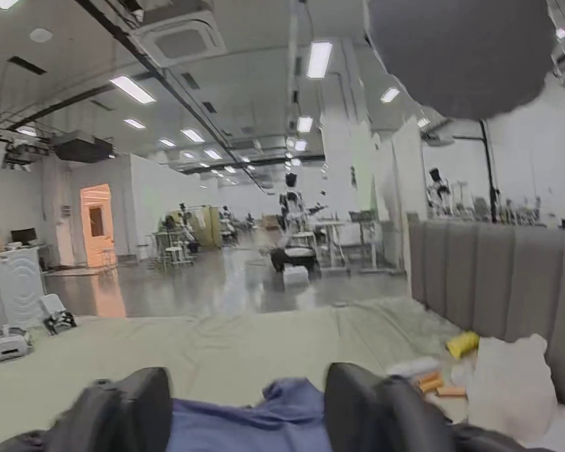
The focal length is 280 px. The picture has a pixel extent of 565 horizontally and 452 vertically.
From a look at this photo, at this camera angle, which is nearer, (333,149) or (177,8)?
(177,8)

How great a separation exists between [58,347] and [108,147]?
7.229 meters

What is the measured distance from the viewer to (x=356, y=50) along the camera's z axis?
622.5cm

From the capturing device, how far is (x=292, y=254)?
167.39 inches

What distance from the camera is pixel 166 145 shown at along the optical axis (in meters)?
7.436

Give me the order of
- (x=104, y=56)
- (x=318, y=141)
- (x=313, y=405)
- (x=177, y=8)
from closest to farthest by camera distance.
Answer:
(x=313, y=405) < (x=177, y=8) < (x=104, y=56) < (x=318, y=141)

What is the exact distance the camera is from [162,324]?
1.102m

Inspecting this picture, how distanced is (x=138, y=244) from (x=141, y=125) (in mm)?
3515

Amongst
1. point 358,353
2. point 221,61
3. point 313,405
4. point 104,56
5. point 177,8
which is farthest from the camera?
point 221,61

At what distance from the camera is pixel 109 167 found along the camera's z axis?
649.8 centimetres

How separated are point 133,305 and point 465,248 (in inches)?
135.81

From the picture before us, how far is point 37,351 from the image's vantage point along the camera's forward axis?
73.4 cm

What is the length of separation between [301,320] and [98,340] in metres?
0.835

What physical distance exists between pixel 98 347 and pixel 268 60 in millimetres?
7405

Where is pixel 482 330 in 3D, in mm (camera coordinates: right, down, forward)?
(609, 295, 675)

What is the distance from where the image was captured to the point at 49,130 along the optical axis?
18.480 ft

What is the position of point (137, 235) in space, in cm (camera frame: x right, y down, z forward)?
(-365.2, 19.5, 646.4)

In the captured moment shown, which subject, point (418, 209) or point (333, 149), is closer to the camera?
point (418, 209)

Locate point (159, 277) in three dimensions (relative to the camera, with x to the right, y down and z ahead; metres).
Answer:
(-2.213, 0.919, 4.713)

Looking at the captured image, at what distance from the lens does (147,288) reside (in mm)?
3948

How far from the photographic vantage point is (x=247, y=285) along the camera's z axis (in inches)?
150.41

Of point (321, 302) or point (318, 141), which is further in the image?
point (318, 141)

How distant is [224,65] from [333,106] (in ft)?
9.987
